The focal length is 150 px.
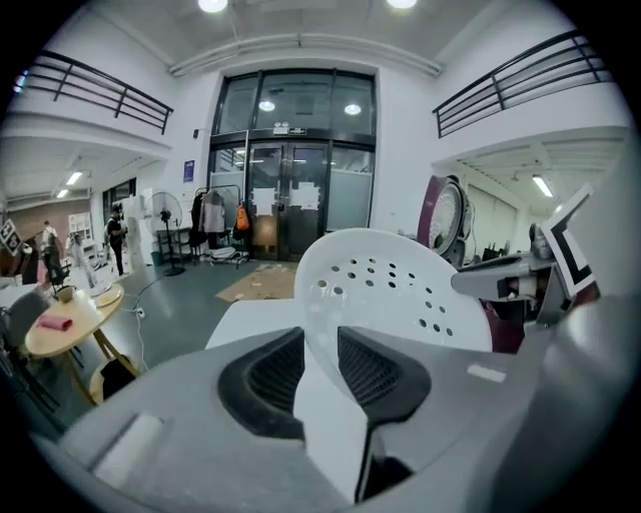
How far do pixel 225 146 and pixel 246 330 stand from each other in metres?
3.729

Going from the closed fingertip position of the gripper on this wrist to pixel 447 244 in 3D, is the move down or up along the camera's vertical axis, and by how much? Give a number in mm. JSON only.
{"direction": "up", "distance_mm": 85}

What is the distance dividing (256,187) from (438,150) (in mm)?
3710

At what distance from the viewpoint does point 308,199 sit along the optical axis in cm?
287.9

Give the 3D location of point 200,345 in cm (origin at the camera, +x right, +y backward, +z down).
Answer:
(-100.3, -97.6, 77.7)

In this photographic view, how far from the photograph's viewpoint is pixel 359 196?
2905 millimetres

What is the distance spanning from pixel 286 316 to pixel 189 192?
352.8 centimetres

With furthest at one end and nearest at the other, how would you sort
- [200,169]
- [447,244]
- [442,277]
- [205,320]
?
[200,169], [205,320], [447,244], [442,277]

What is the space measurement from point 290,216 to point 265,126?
6.548 ft

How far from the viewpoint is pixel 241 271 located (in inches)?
98.78

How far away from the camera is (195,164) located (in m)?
2.285

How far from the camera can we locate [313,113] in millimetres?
2411

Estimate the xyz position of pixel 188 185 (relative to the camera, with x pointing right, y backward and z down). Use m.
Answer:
(-2.669, -2.381, -1.404)

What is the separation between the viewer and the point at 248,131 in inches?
94.10

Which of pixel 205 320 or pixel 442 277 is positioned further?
pixel 205 320

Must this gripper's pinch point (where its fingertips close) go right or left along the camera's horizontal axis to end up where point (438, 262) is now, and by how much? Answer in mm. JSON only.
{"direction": "right", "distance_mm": 128}

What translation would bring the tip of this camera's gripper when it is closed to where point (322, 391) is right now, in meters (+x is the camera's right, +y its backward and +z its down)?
(-0.002, -0.123, 0.212)

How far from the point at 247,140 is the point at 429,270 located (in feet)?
11.777

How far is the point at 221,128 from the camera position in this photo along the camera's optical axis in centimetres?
241.3

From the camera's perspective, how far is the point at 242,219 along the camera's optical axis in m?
2.488

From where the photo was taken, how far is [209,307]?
4.843ft

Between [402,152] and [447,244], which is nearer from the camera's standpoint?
[447,244]

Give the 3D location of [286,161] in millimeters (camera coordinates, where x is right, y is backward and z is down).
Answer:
(-623, -2662, -1808)

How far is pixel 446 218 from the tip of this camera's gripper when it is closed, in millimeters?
526

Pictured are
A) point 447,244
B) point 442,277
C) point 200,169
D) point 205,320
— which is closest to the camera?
point 442,277

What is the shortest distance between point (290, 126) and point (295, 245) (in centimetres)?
246.8

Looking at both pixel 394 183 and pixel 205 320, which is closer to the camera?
pixel 205 320
